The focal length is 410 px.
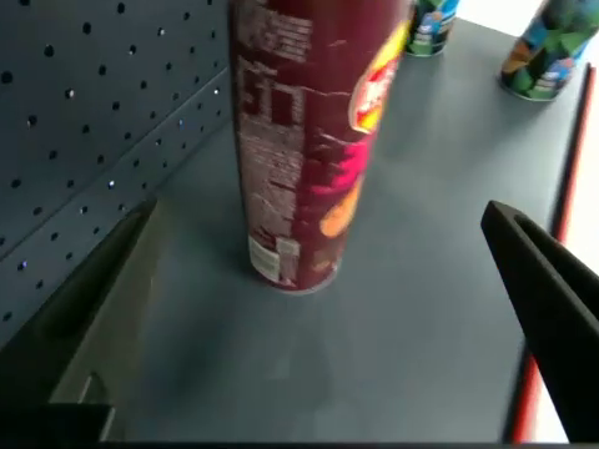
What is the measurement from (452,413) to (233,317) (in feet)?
0.47

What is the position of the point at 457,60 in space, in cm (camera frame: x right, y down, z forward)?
(17.6, -18.3, 46.0)

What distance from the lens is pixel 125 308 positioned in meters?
0.09

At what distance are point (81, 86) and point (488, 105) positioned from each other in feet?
1.19

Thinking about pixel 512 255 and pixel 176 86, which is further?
pixel 176 86

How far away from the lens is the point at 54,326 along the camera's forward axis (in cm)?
7.7

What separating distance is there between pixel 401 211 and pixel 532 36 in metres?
0.23

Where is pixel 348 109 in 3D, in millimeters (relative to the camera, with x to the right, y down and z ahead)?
(19, -45, 162)

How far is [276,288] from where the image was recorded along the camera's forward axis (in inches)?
11.05

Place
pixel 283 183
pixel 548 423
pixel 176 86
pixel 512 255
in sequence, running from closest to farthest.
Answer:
pixel 512 255
pixel 283 183
pixel 548 423
pixel 176 86

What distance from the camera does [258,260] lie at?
0.866 feet

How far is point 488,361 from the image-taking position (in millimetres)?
251

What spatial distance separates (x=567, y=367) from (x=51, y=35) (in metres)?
0.25

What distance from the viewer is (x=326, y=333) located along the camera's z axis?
0.26 metres

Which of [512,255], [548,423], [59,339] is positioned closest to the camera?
[59,339]

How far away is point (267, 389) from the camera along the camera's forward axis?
0.24 meters

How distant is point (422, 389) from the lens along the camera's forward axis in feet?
0.79

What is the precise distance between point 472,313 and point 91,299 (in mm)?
248

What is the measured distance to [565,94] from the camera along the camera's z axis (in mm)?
428

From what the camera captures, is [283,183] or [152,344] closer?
[283,183]

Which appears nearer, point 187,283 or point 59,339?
point 59,339

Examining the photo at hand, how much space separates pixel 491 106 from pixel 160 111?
315 millimetres

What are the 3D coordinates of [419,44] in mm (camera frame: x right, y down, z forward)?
(129, -193, 441)
